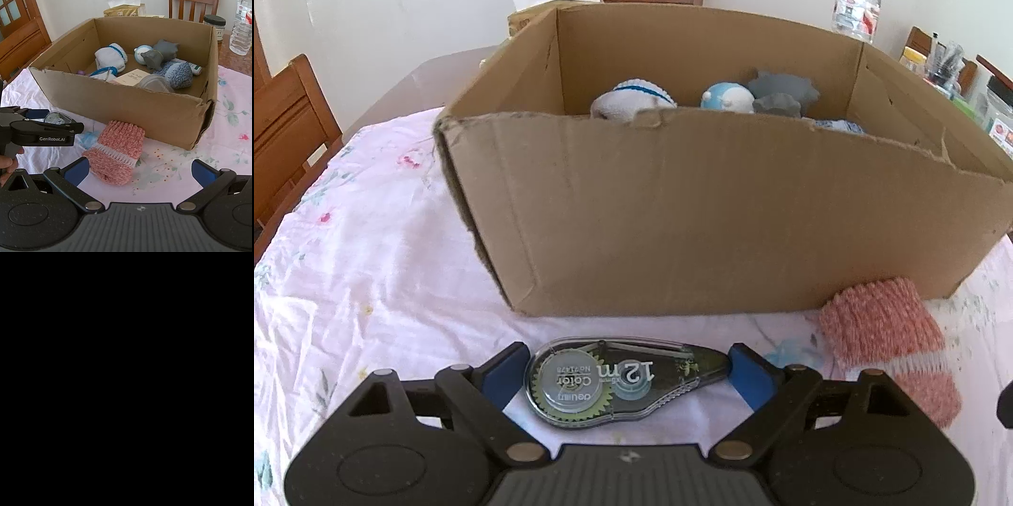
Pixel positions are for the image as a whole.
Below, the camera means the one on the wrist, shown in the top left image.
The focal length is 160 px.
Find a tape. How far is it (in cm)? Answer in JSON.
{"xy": [57, 118], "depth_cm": 26.2}
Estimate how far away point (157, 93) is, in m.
0.15
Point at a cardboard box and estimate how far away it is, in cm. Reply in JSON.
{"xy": [125, 106], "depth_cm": 18.6}
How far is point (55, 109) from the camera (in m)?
0.29
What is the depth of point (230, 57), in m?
0.36
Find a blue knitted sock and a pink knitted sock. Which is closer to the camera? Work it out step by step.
Blue knitted sock: at (177, 74), depth: about 26.0 cm
Pink knitted sock: at (114, 152), depth: about 19.1 cm
Depths: 19.1 < 26.0
Closer: pink knitted sock
